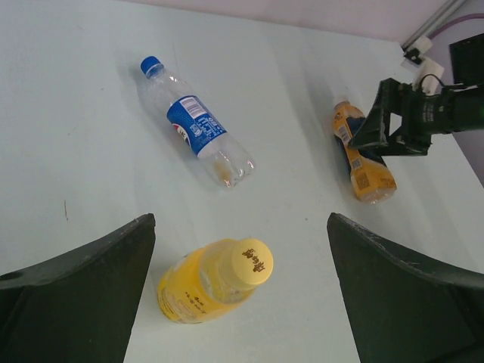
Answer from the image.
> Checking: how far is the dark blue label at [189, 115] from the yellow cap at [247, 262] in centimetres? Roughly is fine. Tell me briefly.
Around 28 cm, point to point.
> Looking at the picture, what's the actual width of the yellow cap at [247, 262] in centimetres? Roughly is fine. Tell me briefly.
That'd be about 3 cm.
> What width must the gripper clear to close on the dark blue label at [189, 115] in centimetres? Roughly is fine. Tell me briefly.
Approximately 5 cm.
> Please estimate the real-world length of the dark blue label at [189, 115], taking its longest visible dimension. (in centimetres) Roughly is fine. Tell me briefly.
I'd guess 7 cm.
